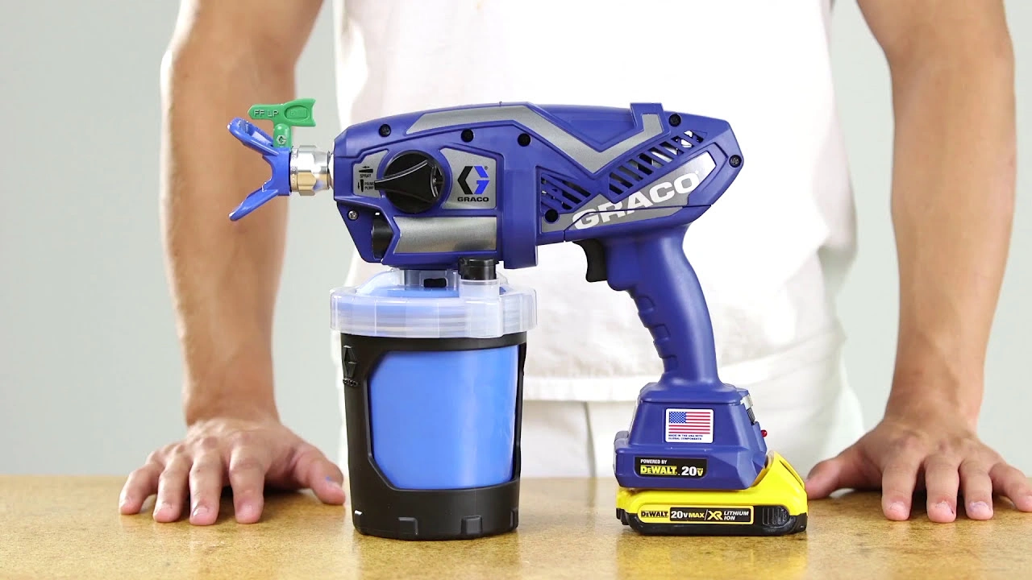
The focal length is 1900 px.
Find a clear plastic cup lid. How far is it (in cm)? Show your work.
Location: (431, 305)
Endpoints: (330, 305), (534, 308)
Size in the image = √((534 − 330)² + (308 − 305)²) = 204 px
True size ≈ 12.2 cm
Distance = focal length × true size ÷ size in the image = 1900 × 12.2 ÷ 204 = 113.6 cm
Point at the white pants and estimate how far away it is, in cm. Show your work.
Location: (780, 408)
Endpoints: (342, 458), (858, 408)
Size in the image = √((858 − 342)² + (458 − 408)²) = 518 px
True size ≈ 40.3 cm
Distance = focal length × true size ÷ size in the image = 1900 × 40.3 ÷ 518 = 147.8 cm
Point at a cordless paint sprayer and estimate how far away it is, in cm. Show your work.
Location: (485, 323)
Endpoints: (303, 100), (782, 533)
Size in the image = √((782 − 303)² + (533 − 100)²) = 646 px
True size ≈ 38.9 cm
Distance = focal length × true size ÷ size in the image = 1900 × 38.9 ÷ 646 = 114.4 cm
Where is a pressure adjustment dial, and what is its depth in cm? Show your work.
Location: (412, 182)
Endpoints: (374, 183), (444, 182)
Size in the image = √((444 − 374)² + (183 − 182)²) = 70 px
True size ≈ 4.1 cm
Distance = focal length × true size ÷ size in the image = 1900 × 4.1 ÷ 70 = 111.3 cm
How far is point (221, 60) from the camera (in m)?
1.466
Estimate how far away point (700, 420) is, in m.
1.163
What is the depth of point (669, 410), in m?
1.166
